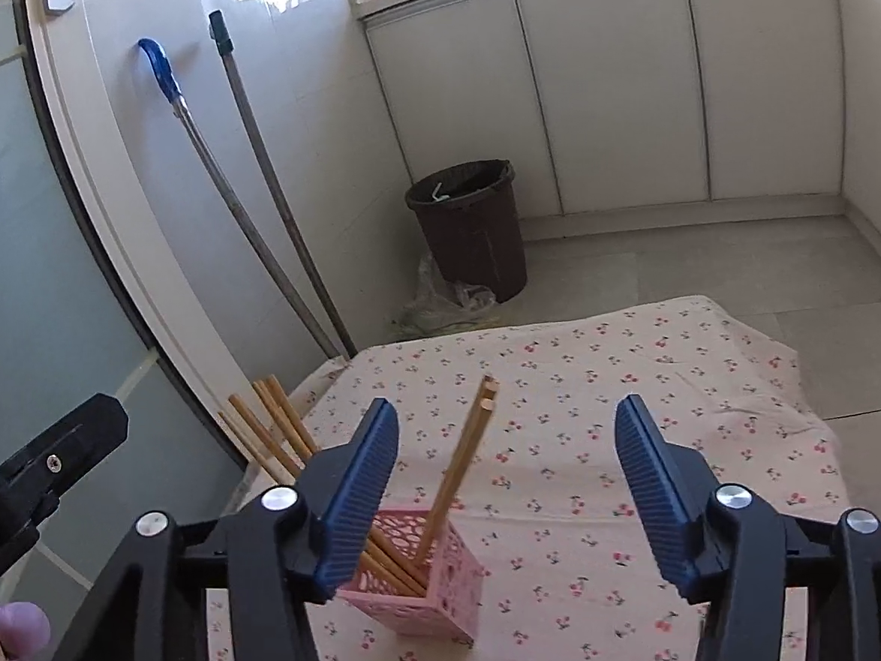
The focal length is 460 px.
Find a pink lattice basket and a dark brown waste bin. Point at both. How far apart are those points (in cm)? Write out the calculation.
Pink lattice basket: at (447, 611), depth ≈ 24.3 cm
Dark brown waste bin: at (464, 205), depth ≈ 95.6 cm
Offset across the image ≈ 39.2 cm
Depth offset = 95.6 - 24.3 = 71.3 cm
Total distance = √(offset across the image² + depth offset²) = √(39.2² + 71.3²) = 81.4 cm
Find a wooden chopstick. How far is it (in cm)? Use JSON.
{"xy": [272, 381], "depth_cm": 29.1}
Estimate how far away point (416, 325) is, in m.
1.060
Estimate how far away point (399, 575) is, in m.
0.272
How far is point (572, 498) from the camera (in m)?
0.371
